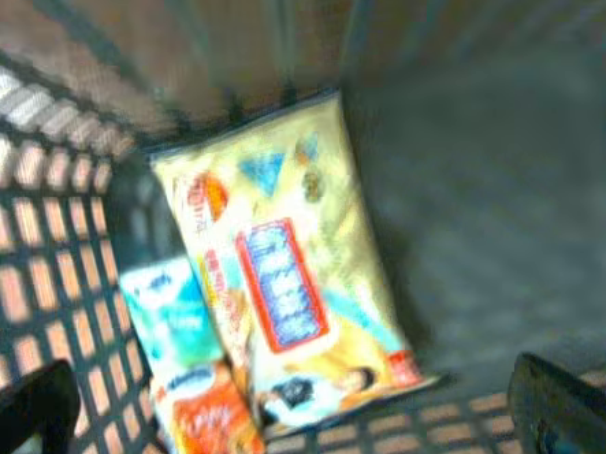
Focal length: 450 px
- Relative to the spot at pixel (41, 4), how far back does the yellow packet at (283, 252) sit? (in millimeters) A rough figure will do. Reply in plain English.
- 135 mm behind.
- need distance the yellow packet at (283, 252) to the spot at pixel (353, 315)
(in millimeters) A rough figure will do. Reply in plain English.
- The distance is about 57 mm.
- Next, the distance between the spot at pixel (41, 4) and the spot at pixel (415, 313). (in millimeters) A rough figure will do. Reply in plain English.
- Estimated: 272 mm.
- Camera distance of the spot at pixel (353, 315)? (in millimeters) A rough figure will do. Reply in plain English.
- About 272 mm.
